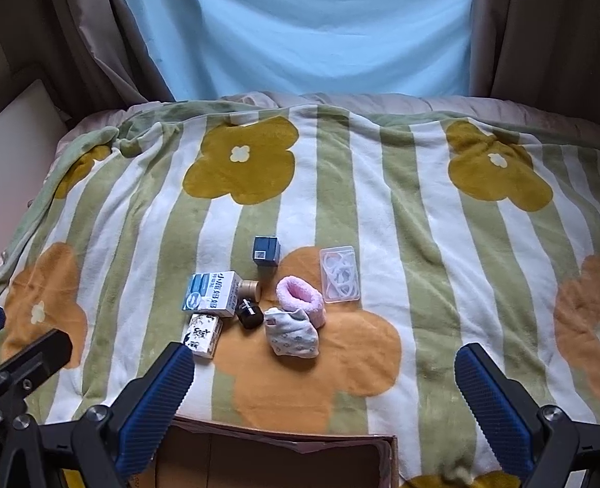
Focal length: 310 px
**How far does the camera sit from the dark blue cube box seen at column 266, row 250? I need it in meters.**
0.469 m

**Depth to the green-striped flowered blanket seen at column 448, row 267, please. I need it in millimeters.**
444 mm

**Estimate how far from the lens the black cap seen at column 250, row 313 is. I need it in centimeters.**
43.5 cm

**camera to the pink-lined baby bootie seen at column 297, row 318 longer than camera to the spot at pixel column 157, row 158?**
No

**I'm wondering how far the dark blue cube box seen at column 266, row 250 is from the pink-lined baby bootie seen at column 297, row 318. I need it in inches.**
5.0 in

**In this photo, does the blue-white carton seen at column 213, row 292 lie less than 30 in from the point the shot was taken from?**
Yes

